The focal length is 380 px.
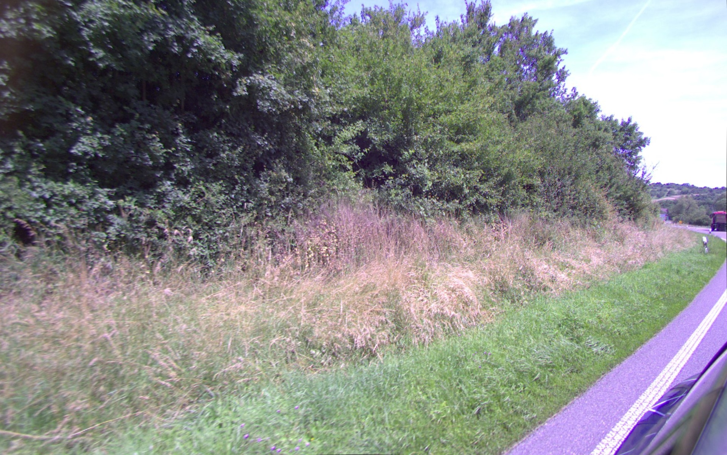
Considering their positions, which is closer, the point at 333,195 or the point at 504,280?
the point at 504,280

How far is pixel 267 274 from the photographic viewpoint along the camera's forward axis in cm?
578

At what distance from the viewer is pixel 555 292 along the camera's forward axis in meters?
8.13

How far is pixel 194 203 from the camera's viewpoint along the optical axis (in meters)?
5.94

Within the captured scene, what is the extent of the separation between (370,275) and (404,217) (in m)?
3.48

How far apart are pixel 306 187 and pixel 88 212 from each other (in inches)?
145

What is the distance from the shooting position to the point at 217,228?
6250 millimetres

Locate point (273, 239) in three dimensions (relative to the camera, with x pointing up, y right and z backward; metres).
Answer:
(-0.31, -1.62, -7.22)

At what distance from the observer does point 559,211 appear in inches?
552

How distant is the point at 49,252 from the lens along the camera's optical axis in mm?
5022

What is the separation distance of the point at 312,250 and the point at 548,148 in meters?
12.7

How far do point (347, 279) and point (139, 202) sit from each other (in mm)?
3689

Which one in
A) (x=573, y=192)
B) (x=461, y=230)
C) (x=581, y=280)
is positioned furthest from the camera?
(x=573, y=192)

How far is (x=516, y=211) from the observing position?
13.1 m

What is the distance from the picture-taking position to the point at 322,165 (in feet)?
27.5

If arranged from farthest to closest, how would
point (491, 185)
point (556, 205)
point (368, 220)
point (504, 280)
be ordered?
point (556, 205)
point (491, 185)
point (368, 220)
point (504, 280)

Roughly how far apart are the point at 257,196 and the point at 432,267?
388 cm

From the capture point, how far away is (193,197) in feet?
19.7

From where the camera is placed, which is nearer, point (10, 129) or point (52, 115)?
point (10, 129)

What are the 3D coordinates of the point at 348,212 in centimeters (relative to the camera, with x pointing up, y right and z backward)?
(21, -21, -787)

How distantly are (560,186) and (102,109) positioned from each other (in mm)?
16400

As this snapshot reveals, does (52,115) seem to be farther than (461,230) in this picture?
No

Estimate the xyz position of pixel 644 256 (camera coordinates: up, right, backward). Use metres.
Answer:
(-1.17, 10.39, -13.67)
